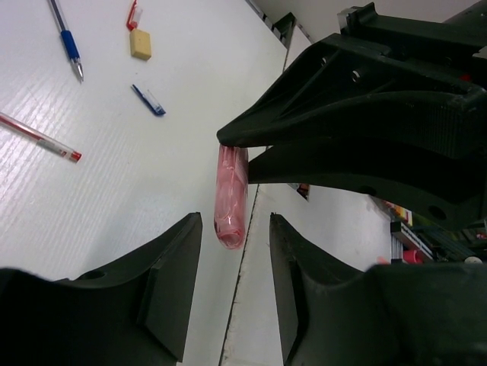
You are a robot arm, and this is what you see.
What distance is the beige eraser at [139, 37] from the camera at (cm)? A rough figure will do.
Somewhere near 37 centimetres.
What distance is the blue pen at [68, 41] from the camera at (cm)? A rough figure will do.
Somewhere near 31 centimetres.
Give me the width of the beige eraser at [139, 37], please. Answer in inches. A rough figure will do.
Roughly 1 inch.
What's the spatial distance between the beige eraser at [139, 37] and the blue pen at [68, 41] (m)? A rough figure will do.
Straight line: 0.09 metres.
